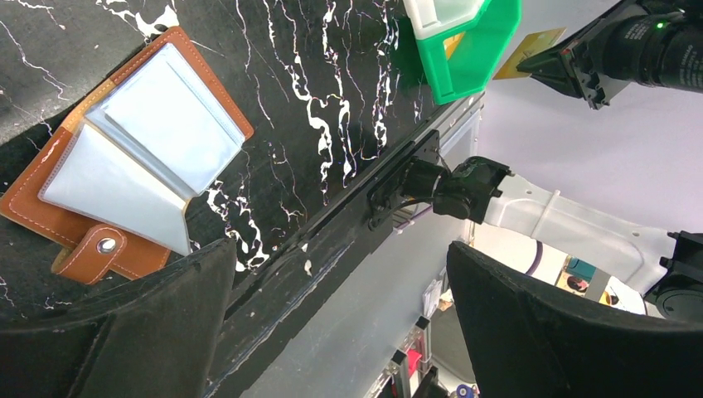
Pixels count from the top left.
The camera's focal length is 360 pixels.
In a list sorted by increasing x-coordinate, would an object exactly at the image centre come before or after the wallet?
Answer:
after
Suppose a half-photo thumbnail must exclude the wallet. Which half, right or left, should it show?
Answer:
right
